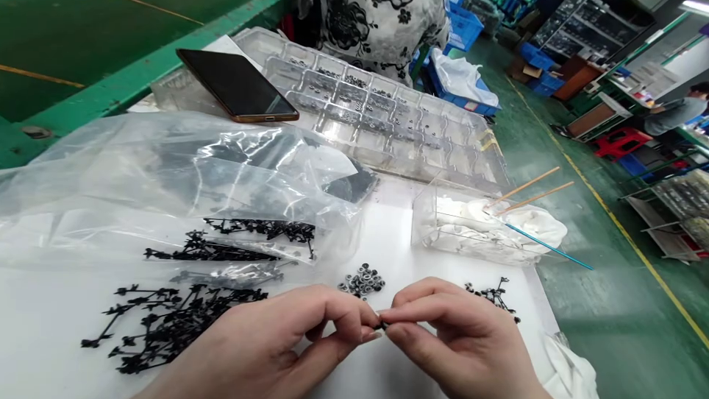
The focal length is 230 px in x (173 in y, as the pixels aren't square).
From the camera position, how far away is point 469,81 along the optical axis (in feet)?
4.859

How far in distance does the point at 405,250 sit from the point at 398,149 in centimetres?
27.0

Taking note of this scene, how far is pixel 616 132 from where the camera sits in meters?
3.186

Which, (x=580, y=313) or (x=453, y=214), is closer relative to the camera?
(x=453, y=214)

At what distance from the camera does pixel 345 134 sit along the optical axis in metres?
0.409

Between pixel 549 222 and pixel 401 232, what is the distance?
0.226 m

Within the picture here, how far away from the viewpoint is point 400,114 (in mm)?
492

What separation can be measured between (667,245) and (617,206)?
847 mm

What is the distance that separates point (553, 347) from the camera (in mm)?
214

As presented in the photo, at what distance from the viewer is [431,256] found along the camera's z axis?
0.283 metres

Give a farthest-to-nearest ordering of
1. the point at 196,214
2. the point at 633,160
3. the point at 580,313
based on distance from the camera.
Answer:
1. the point at 633,160
2. the point at 580,313
3. the point at 196,214

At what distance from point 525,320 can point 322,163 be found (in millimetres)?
368

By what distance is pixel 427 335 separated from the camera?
12.5 centimetres

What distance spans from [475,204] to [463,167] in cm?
13.6

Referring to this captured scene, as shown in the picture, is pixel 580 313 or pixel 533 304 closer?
pixel 533 304

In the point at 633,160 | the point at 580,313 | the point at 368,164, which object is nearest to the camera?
the point at 368,164

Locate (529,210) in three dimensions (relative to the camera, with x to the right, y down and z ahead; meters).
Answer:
(0.267, 0.019, 0.313)

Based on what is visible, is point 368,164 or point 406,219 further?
point 368,164

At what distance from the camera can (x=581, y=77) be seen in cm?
350.2

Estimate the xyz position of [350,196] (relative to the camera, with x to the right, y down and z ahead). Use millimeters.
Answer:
(-3, -4, 265)

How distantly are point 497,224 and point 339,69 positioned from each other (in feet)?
1.651

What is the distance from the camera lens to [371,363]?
0.592 ft

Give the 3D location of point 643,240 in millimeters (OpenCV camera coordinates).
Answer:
(3538, 637, 2234)
